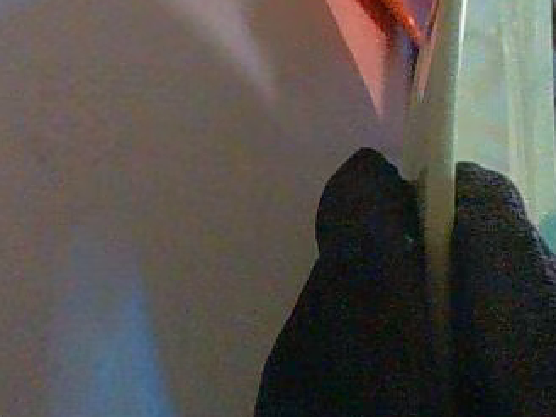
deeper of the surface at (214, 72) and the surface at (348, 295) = surface at (214, 72)
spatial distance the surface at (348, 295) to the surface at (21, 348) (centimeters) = 5
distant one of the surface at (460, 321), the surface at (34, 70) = surface at (34, 70)
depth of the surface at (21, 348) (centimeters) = 10
